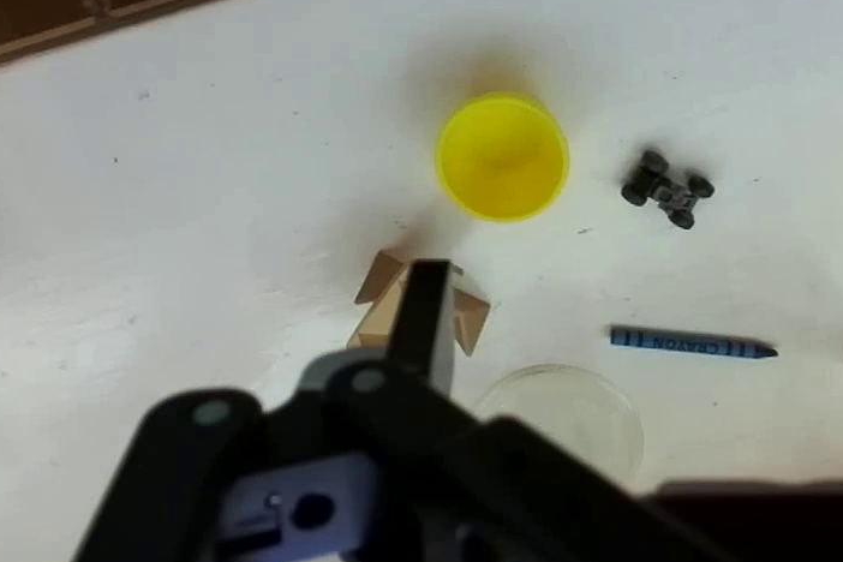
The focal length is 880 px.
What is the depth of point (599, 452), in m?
0.47
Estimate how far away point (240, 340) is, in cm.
46.6
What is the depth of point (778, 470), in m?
0.48
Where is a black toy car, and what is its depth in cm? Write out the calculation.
Pixel: (670, 190)
Opposite edges: (631, 169), (695, 204)
Span in pixels = √((695 - 631)² + (204 - 169)²) = 73 px
True span ≈ 3.5 cm
Depth = focal length × true span / span in pixels = 880 × 3.5 / 73 = 42.2 cm
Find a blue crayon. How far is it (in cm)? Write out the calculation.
Pixel: (692, 344)
Opposite edges: (608, 334), (777, 351)
Span in pixels = √((777 - 608)² + (351 - 334)²) = 170 px
True span ≈ 8.7 cm
Depth = focal length × true span / span in pixels = 880 × 8.7 / 170 = 45.0 cm
